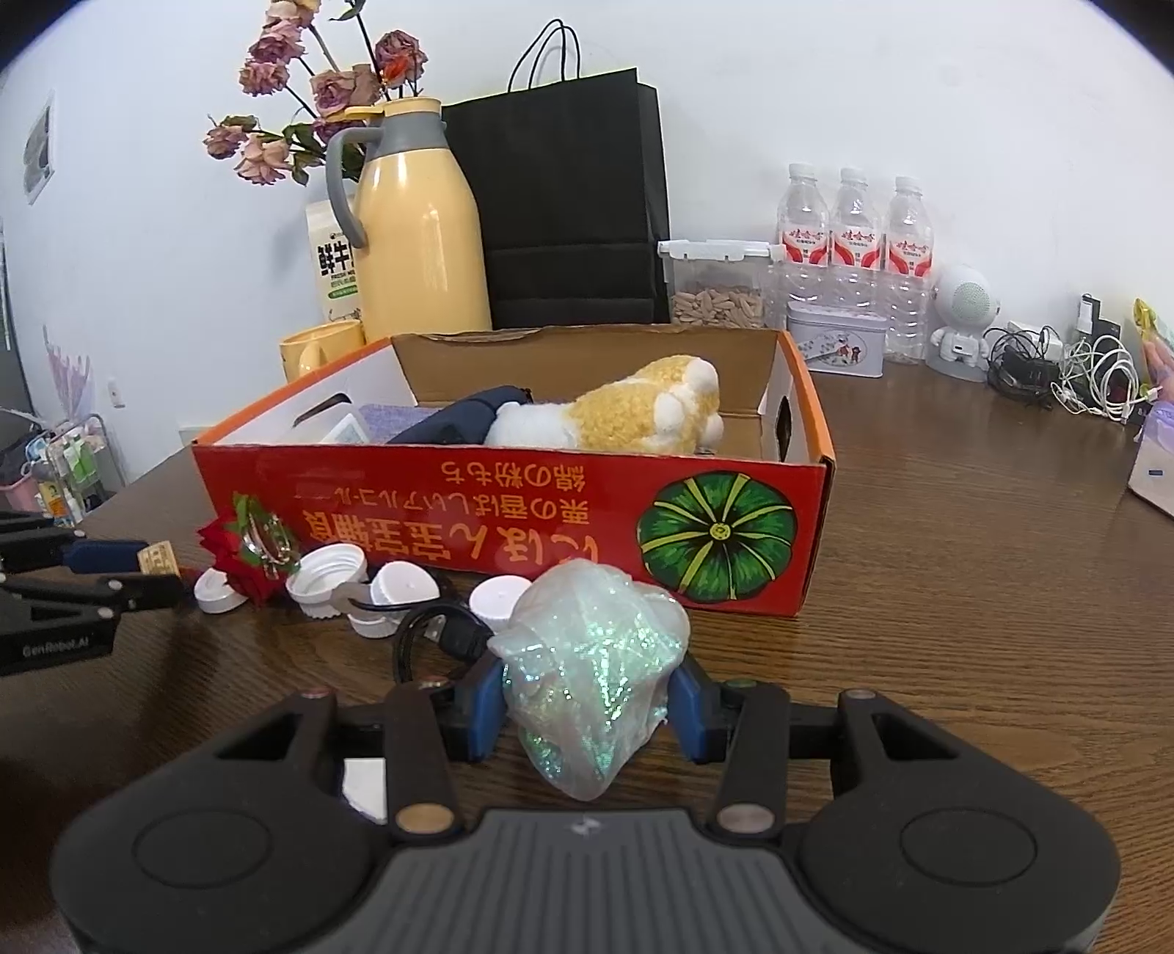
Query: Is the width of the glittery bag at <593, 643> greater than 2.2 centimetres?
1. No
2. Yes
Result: 2.
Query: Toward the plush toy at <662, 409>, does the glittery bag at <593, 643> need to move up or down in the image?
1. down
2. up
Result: 2.
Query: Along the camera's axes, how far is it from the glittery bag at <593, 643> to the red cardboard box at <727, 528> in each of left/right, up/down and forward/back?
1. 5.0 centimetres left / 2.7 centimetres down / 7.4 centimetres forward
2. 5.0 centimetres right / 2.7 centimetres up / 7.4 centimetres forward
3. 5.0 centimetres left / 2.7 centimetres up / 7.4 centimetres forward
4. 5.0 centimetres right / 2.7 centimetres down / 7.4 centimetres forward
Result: 2.
